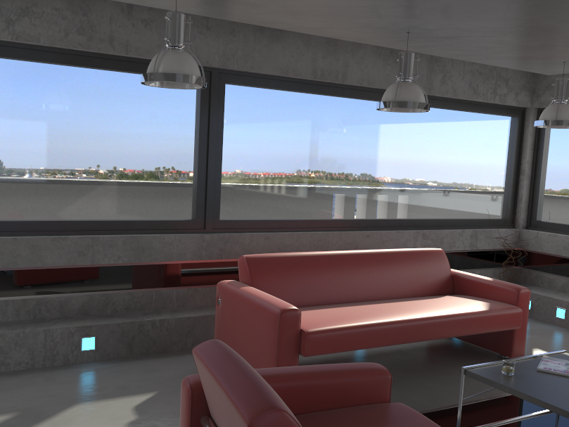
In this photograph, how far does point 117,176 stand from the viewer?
5324 mm

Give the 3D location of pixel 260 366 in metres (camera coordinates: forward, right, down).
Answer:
(4.41, -0.17, 1.09)

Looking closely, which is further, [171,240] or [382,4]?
[171,240]

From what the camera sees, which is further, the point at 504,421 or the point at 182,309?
the point at 182,309

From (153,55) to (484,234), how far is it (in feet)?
14.7

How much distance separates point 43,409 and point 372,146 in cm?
423

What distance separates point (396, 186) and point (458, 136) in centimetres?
108

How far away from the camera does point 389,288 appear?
5.67 meters

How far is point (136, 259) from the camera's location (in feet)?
17.5

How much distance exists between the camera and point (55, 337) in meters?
4.72

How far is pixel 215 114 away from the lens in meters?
5.66

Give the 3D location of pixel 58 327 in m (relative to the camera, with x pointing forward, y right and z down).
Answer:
(4.74, -1.75, 0.88)

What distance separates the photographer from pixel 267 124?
604 cm

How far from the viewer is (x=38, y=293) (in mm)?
4928

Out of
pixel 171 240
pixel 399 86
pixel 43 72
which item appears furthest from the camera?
pixel 171 240

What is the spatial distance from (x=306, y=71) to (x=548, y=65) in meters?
2.19

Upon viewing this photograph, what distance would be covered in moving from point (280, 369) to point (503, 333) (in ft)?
10.9

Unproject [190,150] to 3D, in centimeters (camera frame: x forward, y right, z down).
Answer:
(565, -85, -57)

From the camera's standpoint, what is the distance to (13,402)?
402 centimetres

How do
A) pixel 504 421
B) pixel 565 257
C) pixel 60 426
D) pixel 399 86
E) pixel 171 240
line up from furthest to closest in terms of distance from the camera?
pixel 565 257 → pixel 171 240 → pixel 399 86 → pixel 504 421 → pixel 60 426

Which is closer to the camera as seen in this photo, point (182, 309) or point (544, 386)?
point (544, 386)

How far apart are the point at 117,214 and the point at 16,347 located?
1.38 meters

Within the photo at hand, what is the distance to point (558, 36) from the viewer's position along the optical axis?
455cm
